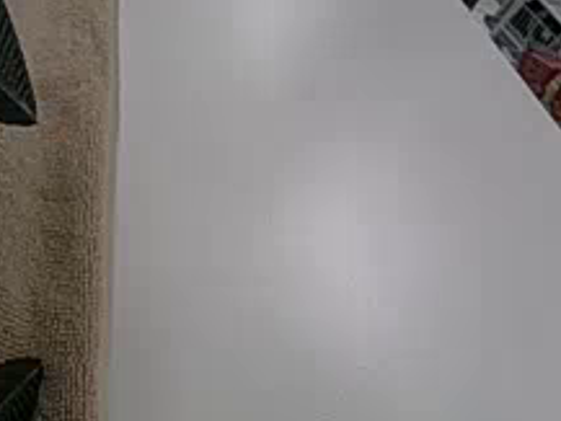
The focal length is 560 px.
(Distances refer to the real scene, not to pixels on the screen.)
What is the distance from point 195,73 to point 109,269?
0.163m

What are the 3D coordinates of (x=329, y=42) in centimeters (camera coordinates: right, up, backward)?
(3.7, 12.8, -44.0)

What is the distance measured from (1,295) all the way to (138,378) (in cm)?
5.7

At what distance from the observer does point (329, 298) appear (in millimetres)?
260

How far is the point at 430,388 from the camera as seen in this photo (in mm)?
246

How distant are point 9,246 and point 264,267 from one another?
109mm

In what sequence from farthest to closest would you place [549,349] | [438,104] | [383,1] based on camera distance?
1. [383,1]
2. [438,104]
3. [549,349]

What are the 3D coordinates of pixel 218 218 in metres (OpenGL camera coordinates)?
(-0.030, -0.004, -0.267)

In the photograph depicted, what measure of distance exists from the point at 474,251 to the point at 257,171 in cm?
13.4

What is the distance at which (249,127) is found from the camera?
32.6 cm

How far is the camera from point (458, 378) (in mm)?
257

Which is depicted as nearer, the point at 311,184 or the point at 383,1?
the point at 311,184

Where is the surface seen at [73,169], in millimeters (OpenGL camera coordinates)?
(-89, 18, -237)

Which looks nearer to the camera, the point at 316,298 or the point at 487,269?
the point at 316,298

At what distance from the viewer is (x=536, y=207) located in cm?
38.9

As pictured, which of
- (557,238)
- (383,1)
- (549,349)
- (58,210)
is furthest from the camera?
(383,1)

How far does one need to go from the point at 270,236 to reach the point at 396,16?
0.338 metres

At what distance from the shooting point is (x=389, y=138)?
37.7cm

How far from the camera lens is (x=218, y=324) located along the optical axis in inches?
8.88

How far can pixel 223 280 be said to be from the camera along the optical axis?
24.2 cm

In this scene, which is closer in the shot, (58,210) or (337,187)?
(58,210)

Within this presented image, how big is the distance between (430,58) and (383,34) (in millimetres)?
45

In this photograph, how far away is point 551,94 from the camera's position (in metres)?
1.706
